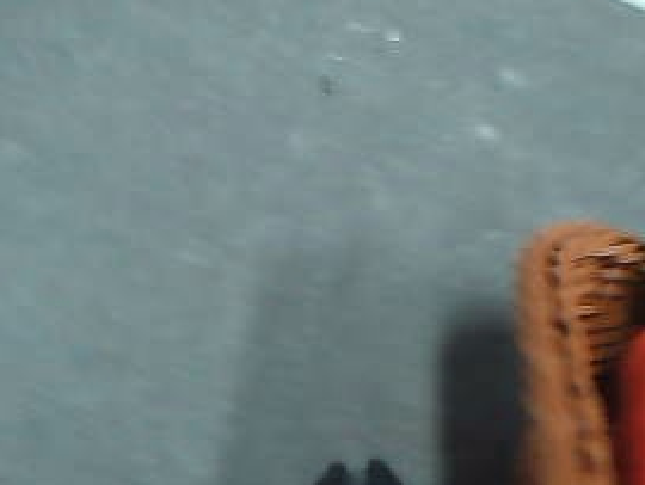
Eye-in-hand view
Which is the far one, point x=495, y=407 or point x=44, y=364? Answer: Point x=495, y=407.
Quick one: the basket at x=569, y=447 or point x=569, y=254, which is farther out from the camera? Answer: Point x=569, y=254.
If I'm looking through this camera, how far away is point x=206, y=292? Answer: Approx. 0.337 meters.
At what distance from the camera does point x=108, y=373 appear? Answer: Approx. 0.297 meters.
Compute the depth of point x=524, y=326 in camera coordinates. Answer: Approx. 0.267 meters.
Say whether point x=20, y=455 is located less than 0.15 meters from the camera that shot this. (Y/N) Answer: N.
